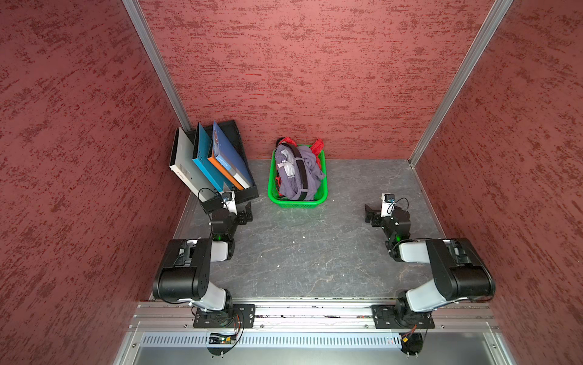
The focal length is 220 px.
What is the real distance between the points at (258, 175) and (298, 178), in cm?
30.6
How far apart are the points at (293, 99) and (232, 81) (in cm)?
26.7
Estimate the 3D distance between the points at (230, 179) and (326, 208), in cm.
45.5
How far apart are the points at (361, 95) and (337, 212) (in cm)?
53.3
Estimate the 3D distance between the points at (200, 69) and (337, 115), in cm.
61.8
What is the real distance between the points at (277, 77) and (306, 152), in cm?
33.4
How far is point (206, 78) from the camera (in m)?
0.910
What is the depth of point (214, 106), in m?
1.013
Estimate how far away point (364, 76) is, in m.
0.900
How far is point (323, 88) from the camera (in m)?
0.938
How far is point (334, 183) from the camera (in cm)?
114.0
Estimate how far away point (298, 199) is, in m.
0.955
